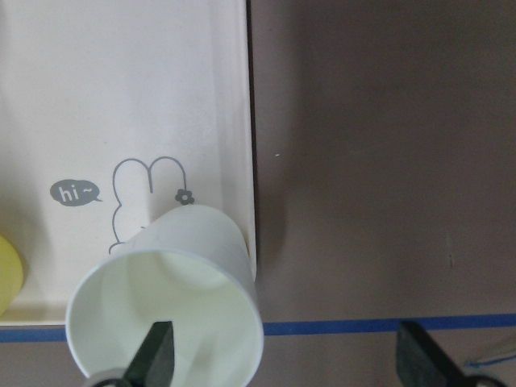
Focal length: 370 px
Check whether the white cup sits less than 5.7 centimetres away from the jaw tips.
Options: No | Yes
No
